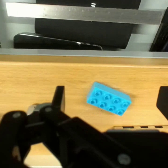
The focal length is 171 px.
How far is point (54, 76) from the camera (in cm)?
28.2
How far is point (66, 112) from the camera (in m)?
0.316
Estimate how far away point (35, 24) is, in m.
0.363
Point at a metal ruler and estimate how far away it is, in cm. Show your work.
Location: (82, 13)
Opposite edges: (6, 9), (162, 17)
Apparent span = sqrt((162 - 6)^2 + (17 - 9)^2) = 156 px
Actual span: about 30.7 cm
Distance from the camera = focal length * actual span / apparent span = 171 * 30.7 / 156 = 33.7 cm
